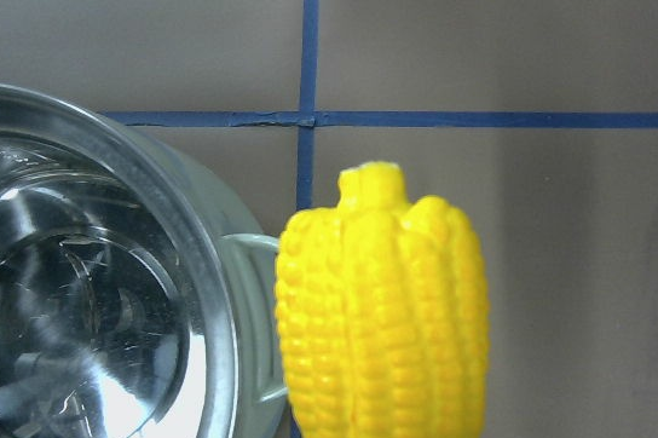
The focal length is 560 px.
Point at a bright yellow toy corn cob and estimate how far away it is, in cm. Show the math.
Pixel: (381, 309)
Edge pixels: (282, 352), (485, 352)
Size in the image = 485 − 282 = 203 px
Physical size ≈ 4.5 cm
Depth = focal length × physical size ÷ size in the image = 560 × 4.5 ÷ 203 = 12.4 cm
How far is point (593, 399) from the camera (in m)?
0.345
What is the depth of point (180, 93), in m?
0.366
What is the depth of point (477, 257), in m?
0.123
